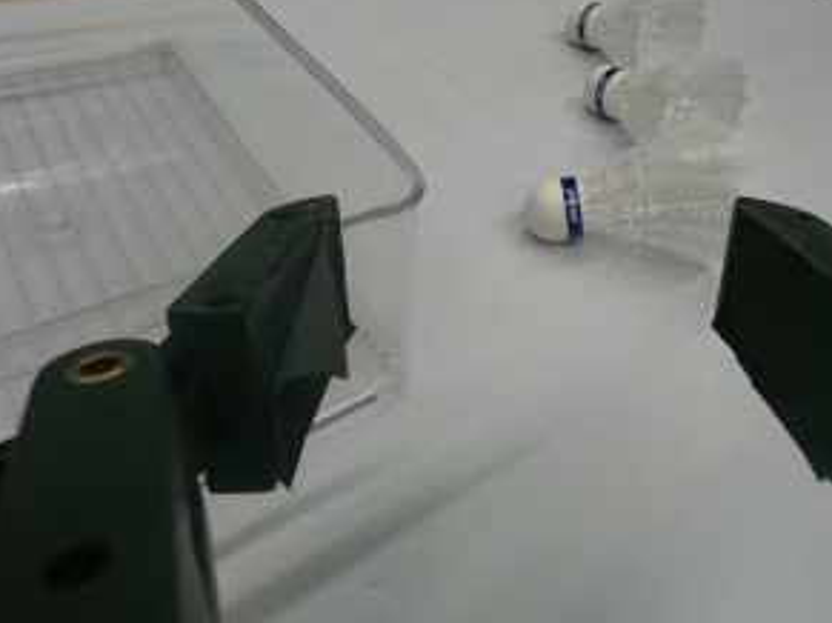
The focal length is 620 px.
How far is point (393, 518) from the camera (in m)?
0.170
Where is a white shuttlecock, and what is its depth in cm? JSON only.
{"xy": [644, 30], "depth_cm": 33.6}
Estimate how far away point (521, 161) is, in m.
0.299
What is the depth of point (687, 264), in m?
0.264
